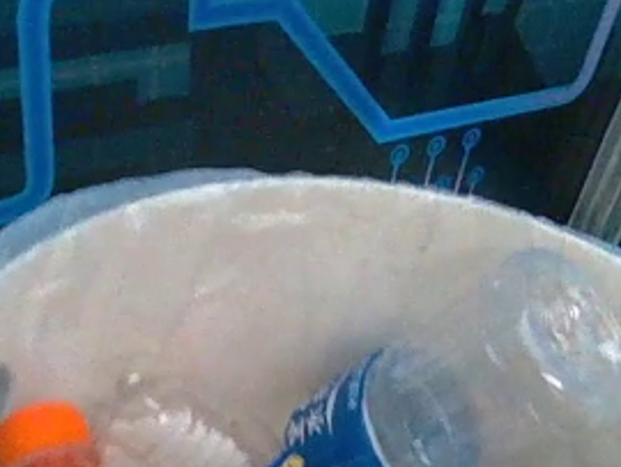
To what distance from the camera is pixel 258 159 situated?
623mm

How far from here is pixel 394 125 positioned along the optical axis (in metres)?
0.68

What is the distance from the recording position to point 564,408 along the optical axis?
295 millimetres

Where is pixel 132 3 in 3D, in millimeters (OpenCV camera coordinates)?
(-99, -125, 507)

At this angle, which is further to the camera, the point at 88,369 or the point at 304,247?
the point at 304,247

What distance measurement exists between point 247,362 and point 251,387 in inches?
0.48

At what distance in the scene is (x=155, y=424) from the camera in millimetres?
293

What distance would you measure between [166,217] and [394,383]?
0.10 m

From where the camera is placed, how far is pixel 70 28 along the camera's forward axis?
0.49 m

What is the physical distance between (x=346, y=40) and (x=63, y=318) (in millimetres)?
387

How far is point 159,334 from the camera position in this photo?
0.30 metres

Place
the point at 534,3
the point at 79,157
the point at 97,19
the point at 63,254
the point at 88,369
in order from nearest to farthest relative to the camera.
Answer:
the point at 63,254, the point at 88,369, the point at 97,19, the point at 79,157, the point at 534,3

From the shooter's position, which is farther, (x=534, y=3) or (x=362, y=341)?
(x=534, y=3)

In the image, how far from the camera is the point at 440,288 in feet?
1.08

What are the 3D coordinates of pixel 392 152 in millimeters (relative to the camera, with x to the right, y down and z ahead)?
(60, -59, 697)

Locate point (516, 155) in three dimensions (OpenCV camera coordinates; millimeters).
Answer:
(172, -63, 790)

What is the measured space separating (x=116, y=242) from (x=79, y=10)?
0.830 ft

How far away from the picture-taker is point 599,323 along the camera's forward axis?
0.30m

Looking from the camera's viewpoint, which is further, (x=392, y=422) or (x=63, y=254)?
(x=392, y=422)

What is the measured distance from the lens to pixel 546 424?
0.972ft

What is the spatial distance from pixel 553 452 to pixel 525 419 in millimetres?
25

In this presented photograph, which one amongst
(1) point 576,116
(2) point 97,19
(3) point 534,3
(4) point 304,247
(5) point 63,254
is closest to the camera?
(5) point 63,254

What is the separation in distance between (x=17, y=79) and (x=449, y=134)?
356 mm
